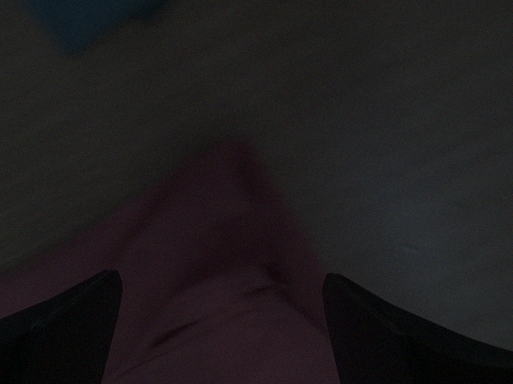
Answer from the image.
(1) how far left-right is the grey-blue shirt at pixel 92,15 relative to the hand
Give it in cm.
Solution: left: 7.7 cm
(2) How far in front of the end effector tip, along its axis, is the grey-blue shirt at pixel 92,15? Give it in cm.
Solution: roughly 16.1 cm
